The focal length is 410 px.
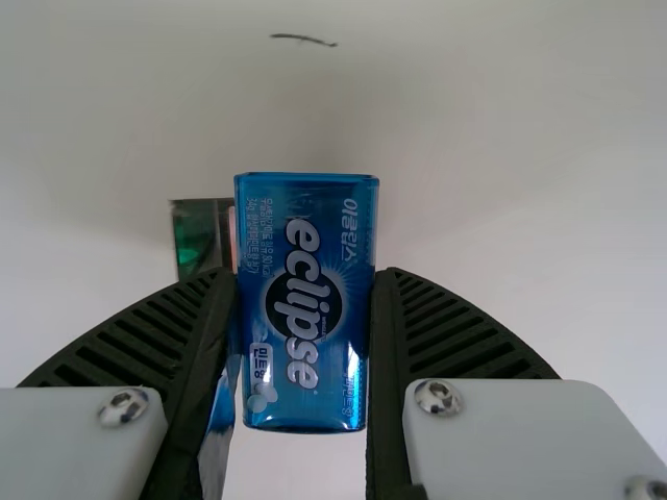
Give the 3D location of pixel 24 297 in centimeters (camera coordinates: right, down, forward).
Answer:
(-11.6, 2.0, 15.1)

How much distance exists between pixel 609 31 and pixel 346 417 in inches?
6.42

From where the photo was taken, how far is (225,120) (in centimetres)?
14.4

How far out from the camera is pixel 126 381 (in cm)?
7.9

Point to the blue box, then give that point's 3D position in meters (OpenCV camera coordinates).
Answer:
(304,359), at (-0.008, 0.033, 0.114)

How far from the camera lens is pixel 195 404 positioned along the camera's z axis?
0.237ft

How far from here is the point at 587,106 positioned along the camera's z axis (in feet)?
0.501

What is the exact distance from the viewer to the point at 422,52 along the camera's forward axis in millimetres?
144

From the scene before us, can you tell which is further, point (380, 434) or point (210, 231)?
point (210, 231)

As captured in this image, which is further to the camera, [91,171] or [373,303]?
[91,171]

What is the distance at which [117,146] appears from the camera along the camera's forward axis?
0.143 m

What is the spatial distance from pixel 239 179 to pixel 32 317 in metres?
0.110

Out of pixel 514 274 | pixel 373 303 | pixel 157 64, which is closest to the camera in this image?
pixel 373 303

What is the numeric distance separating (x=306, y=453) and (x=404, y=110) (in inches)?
5.78

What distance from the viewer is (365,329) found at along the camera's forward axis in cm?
11.4

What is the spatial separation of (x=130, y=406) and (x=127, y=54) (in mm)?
122

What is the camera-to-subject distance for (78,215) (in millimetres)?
146

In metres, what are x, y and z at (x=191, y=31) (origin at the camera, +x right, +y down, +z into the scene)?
(-0.048, -0.072, 0.137)
